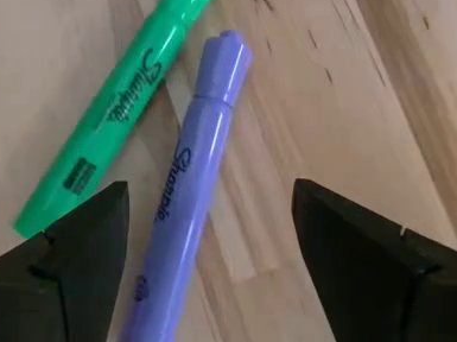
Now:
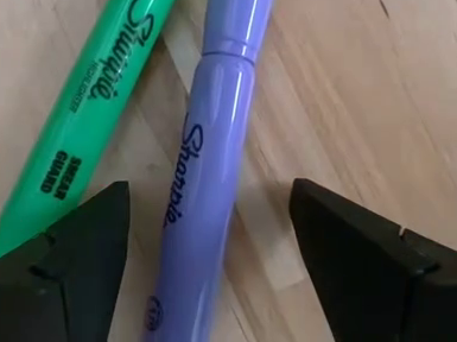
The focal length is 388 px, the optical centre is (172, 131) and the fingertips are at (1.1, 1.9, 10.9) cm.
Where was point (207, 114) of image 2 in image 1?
[194, 141]
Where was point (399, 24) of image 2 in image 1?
[339, 90]
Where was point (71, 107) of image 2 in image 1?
[94, 126]
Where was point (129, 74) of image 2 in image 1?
[138, 105]
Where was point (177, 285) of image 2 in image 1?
[160, 270]
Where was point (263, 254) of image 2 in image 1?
[225, 253]
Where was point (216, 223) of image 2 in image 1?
[194, 223]
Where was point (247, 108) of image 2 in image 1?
[224, 140]
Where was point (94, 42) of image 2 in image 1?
[114, 79]
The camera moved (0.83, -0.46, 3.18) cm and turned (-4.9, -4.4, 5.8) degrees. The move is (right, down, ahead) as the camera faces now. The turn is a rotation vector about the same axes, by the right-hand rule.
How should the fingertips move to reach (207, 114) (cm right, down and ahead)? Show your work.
Same point in image 1: (194, 141)
Lens distortion: small
Without the rotation = (194, 141) rotated by (4.9, 4.4, -5.8) degrees = (223, 104)
Disparity in x = 223 − 207 = 16 px
Pixels from centre = 223 − 172 = 51 px
Depth = (focal length × move right − pixels from centre × move ahead) ÷ disparity = (388 × 0.83 − 51 × 3.18) ÷ 16 = (322.04 − 162.18) ÷ 16 = 159.86 ÷ 16 = 10.0 cm
Right of the camera = (x − centre x) × depth ÷ focal length = (207 − 172) × 10.0 ÷ 388 = 0.9 cm
Down from the camera = (y − centre y) × depth ÷ focal length = (114 − 131) × 10.0 ÷ 388 = -0.4 cm
Offset = (right, down, depth) − fingertips = (0.9, -0.4, 10.0) − (1.1, 1.9, 10.9) = (-0.2, -2.3, -0.9) cm
Would the fingertips close on that exact spot? no
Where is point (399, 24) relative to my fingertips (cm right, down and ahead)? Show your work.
Same point in image 1: (339, 90)
Lens distortion: small
Without the rotation = (339, 90) rotated by (4.9, 4.4, -5.8) degrees = (371, 35)
Disparity in x = 371 − 399 = -28 px
Pixels from centre = 371 − 172 = 199 px
Depth = (focal length × move right − pixels from centre × move ahead) ÷ disparity = (388 × 0.83 − 199 × 3.18) ÷ (-28) = (322.04 − 632.82) ÷ (-28) = -310.78 ÷ (-28) = 11.1 cm
Right of the camera = (x − centre x) × depth ÷ focal length = (399 − 172) × 11.1 ÷ 388 = 6.5 cm
Down from the camera = (y − centre y) × depth ÷ focal length = (24 − 131) × 11.1 ÷ 388 = -3.1 cm
Offset = (right, down, depth) − fingertips = (6.5, -3.1, 11.1) − (1.1, 1.9, 10.9) = (5.4, -5.0, 0.2) cm
Would the fingertips close on that exact spot? no
